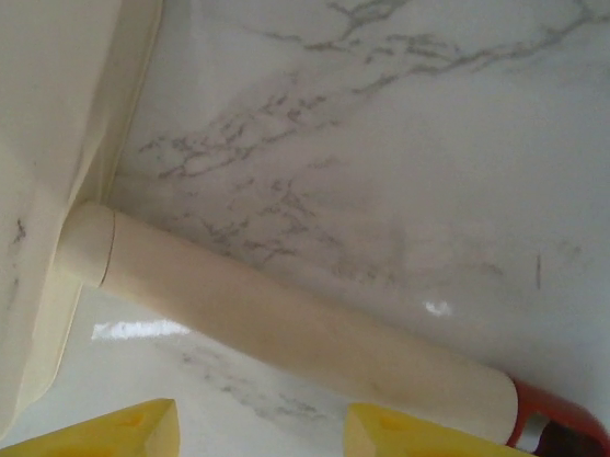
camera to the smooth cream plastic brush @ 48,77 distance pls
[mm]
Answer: 86 mm
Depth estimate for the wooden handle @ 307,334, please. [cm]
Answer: 10.4 cm
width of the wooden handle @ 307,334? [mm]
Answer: 20 mm
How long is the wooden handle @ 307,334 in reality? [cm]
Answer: 11.5 cm
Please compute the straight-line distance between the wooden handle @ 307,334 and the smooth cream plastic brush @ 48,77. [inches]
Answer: 3.1 in
